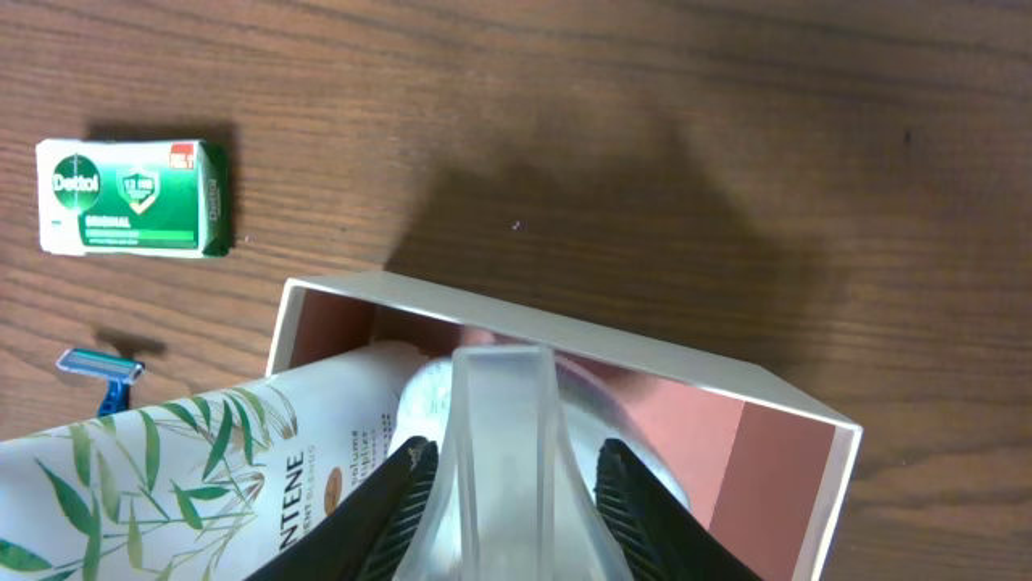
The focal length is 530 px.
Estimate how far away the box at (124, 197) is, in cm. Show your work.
Actual span ~ 8.8 cm
Edges: (38, 197), (225, 199)
Span in the image = sqrt((225 - 38)**2 + (199 - 197)**2) = 187 px
Distance = focal length * actual span / span in the image = 530 * 8.8 / 187 = 24.9 cm
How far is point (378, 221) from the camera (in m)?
0.27
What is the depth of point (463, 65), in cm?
25.5
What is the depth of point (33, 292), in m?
0.29
